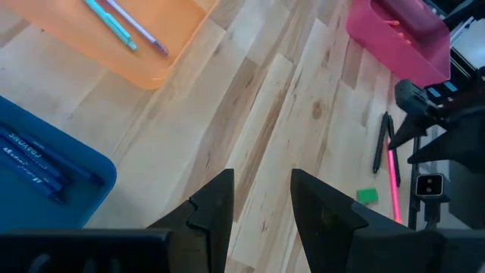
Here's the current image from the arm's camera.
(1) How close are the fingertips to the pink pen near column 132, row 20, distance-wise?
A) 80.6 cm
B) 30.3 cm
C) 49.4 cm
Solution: B)
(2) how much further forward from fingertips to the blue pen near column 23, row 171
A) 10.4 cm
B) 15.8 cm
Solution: A)
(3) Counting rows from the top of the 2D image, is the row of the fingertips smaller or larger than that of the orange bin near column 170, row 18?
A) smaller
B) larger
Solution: B)
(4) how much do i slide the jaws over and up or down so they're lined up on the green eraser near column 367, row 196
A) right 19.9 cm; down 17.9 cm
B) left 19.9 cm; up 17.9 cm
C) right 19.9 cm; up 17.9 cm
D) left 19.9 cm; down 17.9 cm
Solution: A)
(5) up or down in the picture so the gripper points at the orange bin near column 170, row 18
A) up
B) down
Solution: A)
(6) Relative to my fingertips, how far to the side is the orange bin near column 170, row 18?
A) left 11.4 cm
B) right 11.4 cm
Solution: A)
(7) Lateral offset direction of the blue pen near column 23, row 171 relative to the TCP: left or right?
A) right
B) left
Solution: B)
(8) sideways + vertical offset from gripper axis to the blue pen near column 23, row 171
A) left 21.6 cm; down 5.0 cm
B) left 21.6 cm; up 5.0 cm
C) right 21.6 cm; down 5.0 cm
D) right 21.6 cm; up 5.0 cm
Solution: A)
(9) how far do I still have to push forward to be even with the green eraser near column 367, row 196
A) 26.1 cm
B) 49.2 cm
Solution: A)
